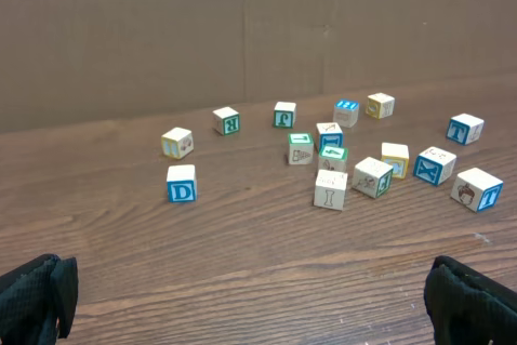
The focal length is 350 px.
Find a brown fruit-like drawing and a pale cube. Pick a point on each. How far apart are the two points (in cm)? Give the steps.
Brown fruit-like drawing: at (466, 194), depth: about 36.3 cm
Pale cube: at (372, 175), depth: about 37.5 cm
Offset in the image plane: about 9.6 cm
Depth offset = 37.5 - 36.3 = 1.2 cm
Distance = sqrt(offset in the image plane^2 + depth offset^2) = sqrt(9.6^2 + 1.2^2) = 9.7 cm
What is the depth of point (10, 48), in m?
0.521
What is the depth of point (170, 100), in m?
0.608
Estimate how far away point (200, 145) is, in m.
0.509
